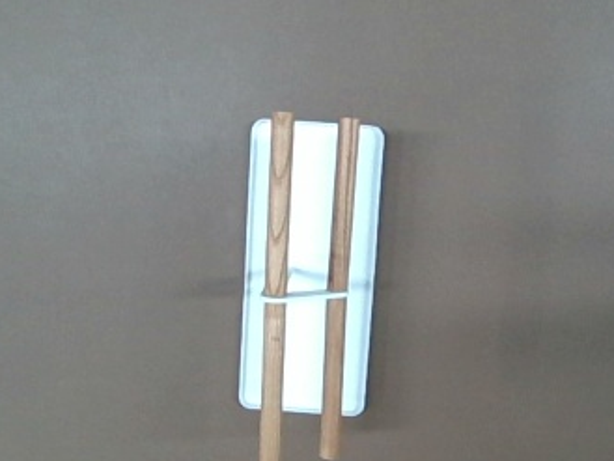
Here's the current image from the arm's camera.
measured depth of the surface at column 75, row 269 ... 0.61 meters
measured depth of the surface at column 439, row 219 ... 0.59 meters
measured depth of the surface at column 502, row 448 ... 0.60 meters
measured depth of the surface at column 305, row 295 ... 0.48 meters
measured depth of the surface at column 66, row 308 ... 0.62 meters
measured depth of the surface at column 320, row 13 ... 0.58 meters
